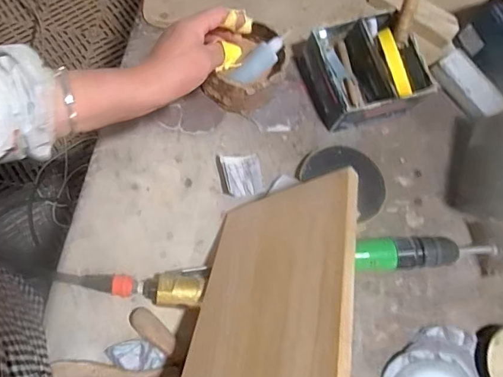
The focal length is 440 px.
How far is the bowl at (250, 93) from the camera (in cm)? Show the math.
Edges: (274, 31), (214, 102)
Real span ≈ 13.4 cm
Span in the image = √((274 − 214)² + (102 − 31)²) = 93 px
Distance = focal length × real span ÷ span in the image = 440 × 13.4 ÷ 93 = 63.4 cm
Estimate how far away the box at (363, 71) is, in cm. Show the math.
Edges: (306, 90), (417, 46)
Real span ≈ 17.1 cm
Span in the image = √((417 − 306)² + (90 − 46)²) = 119 px
Distance = focal length × real span ÷ span in the image = 440 × 17.1 ÷ 119 = 63.2 cm
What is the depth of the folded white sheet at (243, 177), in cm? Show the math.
Edges: (219, 177), (263, 177)
Real span ≈ 6.0 cm
Span in the image = 263 − 219 = 44 px
Distance = focal length × real span ÷ span in the image = 440 × 6.0 ÷ 44 = 60.0 cm
